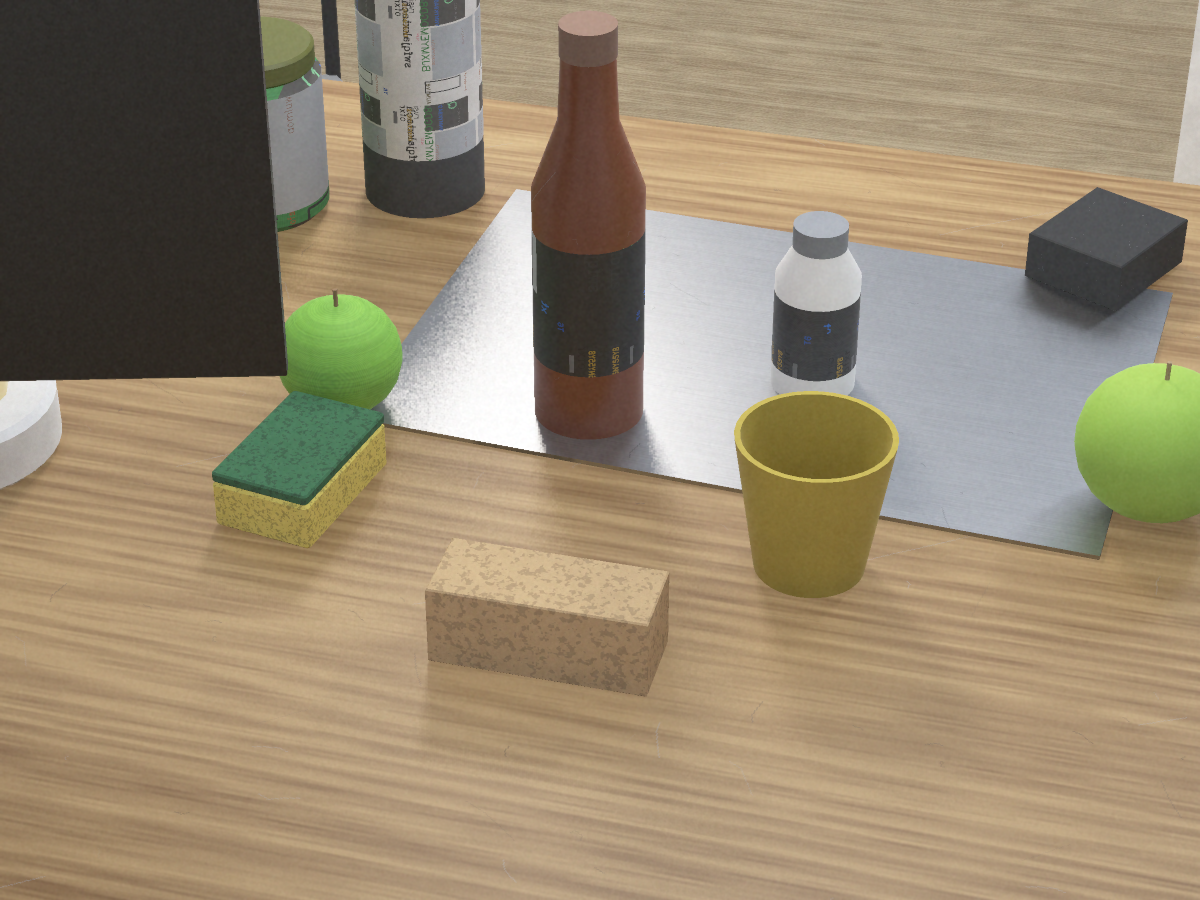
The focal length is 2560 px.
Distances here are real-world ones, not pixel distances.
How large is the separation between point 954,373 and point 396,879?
0.496 metres

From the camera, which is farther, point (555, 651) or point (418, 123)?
point (418, 123)

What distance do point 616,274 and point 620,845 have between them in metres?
0.336

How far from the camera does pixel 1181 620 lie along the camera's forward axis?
125.8cm

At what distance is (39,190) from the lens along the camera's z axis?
112.3 cm

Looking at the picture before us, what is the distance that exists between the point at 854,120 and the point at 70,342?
2.435m

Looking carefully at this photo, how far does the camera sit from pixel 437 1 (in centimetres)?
151.5

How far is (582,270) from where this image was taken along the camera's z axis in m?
1.326

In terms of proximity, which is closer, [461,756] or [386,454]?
[461,756]

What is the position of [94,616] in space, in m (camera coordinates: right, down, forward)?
(-0.249, 0.082, 1.260)

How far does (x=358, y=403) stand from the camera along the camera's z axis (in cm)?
137.8

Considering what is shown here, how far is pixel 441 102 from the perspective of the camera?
61.11 inches

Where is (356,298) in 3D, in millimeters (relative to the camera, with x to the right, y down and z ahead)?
(-132, -82, 1389)

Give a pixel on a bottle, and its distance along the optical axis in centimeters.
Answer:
[816,309], 138.0 centimeters

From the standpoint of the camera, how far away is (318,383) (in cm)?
136.7

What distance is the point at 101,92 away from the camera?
1.098 m

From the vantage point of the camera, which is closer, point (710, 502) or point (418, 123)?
point (710, 502)

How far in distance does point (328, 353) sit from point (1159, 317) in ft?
1.604
